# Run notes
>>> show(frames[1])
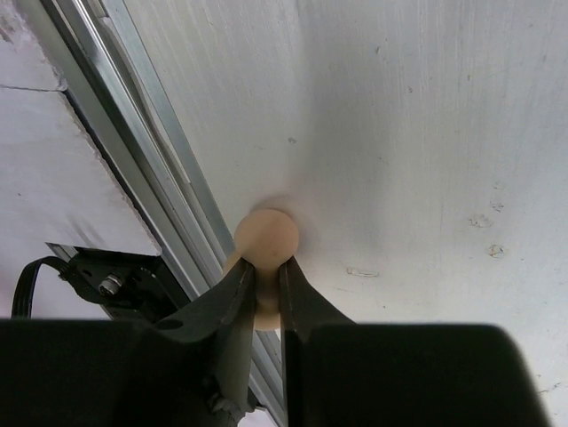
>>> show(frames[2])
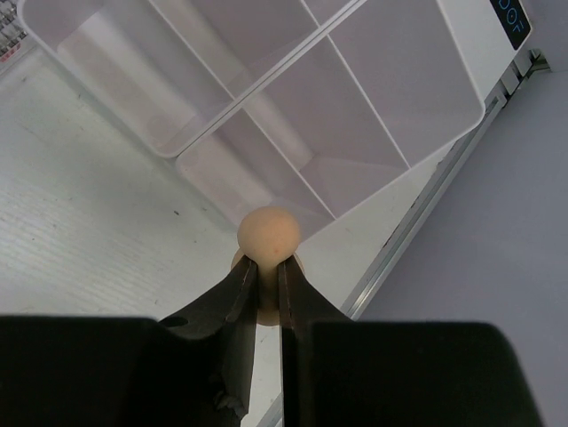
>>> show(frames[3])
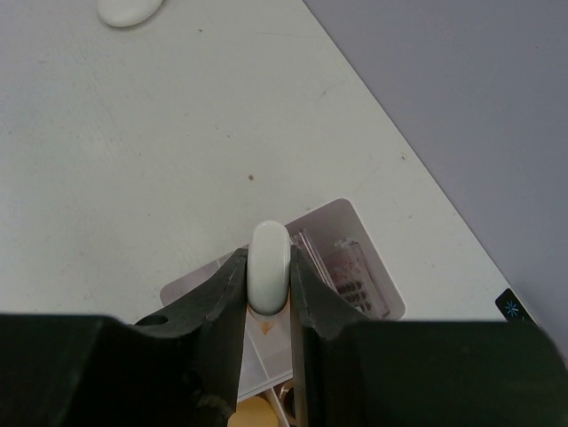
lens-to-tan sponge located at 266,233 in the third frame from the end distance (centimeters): 13.1
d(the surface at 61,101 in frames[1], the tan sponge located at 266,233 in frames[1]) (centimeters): 9.4
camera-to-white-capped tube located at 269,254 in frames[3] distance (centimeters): 12.7
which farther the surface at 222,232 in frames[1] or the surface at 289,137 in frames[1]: surface at 222,232 in frames[1]
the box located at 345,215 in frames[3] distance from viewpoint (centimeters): 25.6
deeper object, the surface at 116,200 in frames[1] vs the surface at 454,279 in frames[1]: surface at 116,200 in frames[1]
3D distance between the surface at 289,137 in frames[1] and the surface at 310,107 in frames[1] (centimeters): 1.4
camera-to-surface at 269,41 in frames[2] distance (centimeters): 20.7
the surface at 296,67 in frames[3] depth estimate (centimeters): 45.7
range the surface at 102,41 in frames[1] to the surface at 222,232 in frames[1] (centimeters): 8.8
